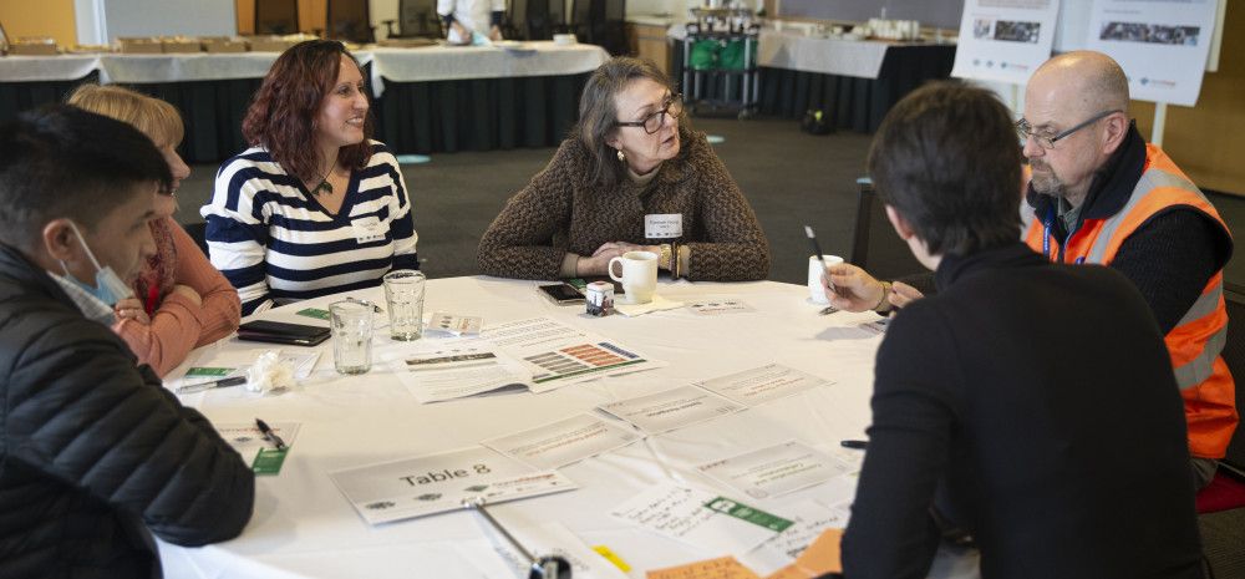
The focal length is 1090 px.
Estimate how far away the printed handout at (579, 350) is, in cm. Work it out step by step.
Edge pixels: (482, 333), (657, 365)
Actual size: about 33.2 cm
Size in pixels = sqrt((657 - 482)^2 + (365 - 333)^2) = 178 px
Depth = focal length * actual size / size in pixels = 1090 * 33.2 / 178 = 203.3 cm
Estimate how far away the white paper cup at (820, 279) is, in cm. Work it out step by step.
Edge pixels: (825, 254), (825, 306)
Actual size: about 11.1 cm
Size in pixels = 306 - 254 = 52 px
Depth = focal length * actual size / size in pixels = 1090 * 11.1 / 52 = 232.7 cm
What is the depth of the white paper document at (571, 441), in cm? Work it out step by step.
Edge pixels: (484, 444), (640, 437)
Actual size: about 23.2 cm
Size in pixels = sqrt((640 - 484)^2 + (444 - 437)^2) = 156 px
Depth = focal length * actual size / size in pixels = 1090 * 23.2 / 156 = 162.1 cm
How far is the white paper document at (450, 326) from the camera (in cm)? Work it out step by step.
Edge pixels: (424, 322), (481, 328)
Actual size: about 11.5 cm
Size in pixels = sqrt((481 - 424)^2 + (328 - 322)^2) = 57 px
Depth = focal length * actual size / size in pixels = 1090 * 11.5 / 57 = 219.9 cm
